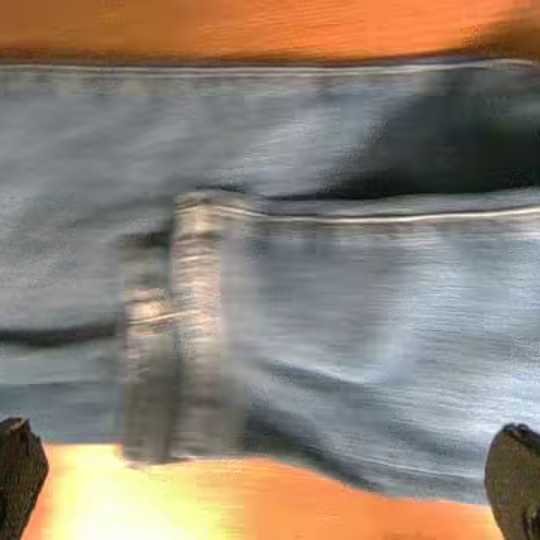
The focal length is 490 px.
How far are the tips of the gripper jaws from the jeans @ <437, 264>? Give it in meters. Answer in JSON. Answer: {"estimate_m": 0.134}
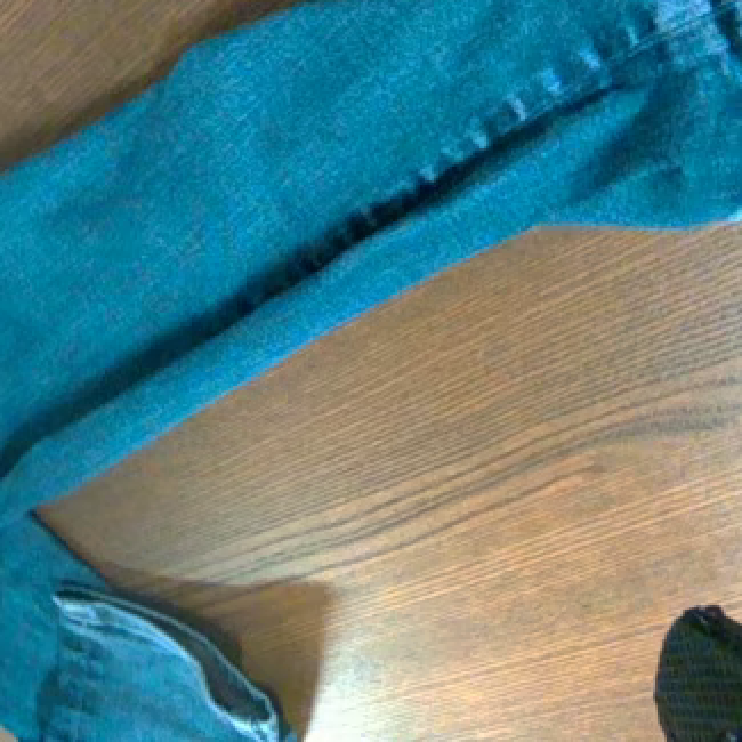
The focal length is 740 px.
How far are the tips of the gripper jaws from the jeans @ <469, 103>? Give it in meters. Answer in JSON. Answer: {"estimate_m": 0.211}
